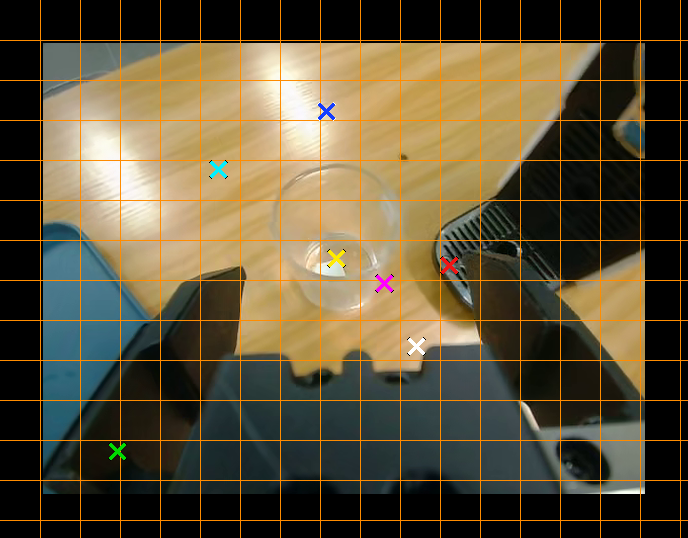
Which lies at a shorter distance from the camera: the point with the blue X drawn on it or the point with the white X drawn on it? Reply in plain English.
Should be the point with the white X drawn on it.
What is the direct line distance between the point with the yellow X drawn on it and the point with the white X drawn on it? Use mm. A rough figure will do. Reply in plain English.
Looks like 93 millimeters.
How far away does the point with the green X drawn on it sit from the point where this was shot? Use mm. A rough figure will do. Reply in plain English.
About 59 millimeters from the camera.
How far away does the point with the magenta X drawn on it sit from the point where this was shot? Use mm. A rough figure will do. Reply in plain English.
Depth: 239 millimeters.
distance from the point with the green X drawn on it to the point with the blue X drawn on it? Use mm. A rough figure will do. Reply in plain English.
Best guess: 312 millimeters.
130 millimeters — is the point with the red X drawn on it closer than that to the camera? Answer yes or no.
No.
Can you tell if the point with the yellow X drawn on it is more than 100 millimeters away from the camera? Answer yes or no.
Yes.
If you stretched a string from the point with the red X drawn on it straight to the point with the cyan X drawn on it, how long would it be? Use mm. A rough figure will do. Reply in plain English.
About 214 millimeters.
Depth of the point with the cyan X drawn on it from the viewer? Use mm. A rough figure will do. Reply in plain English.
Depth: 276 millimeters.
